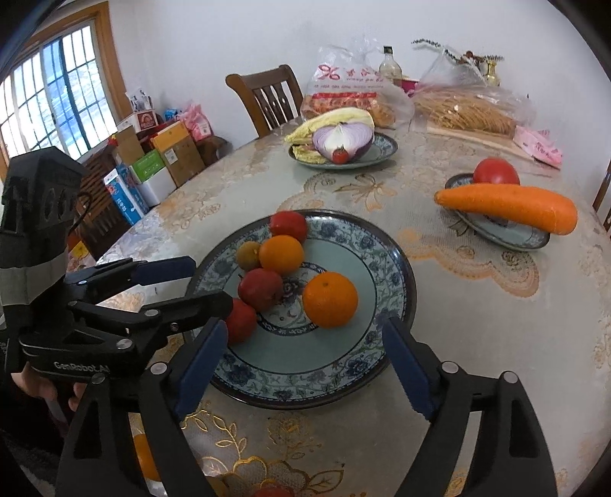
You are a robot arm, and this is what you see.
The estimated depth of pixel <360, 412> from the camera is 4.5in.
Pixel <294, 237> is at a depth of 7.6in.
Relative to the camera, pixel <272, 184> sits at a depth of 12.5in.
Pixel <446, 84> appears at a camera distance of 16.3in.
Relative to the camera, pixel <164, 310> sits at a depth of 4.1in.
